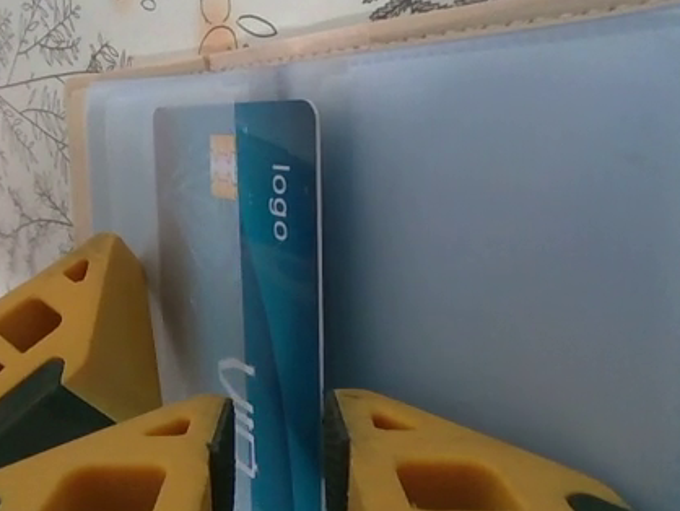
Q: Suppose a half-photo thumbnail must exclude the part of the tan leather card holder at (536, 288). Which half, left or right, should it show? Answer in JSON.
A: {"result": "left"}
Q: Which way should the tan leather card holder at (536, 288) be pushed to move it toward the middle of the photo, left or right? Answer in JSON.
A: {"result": "left"}
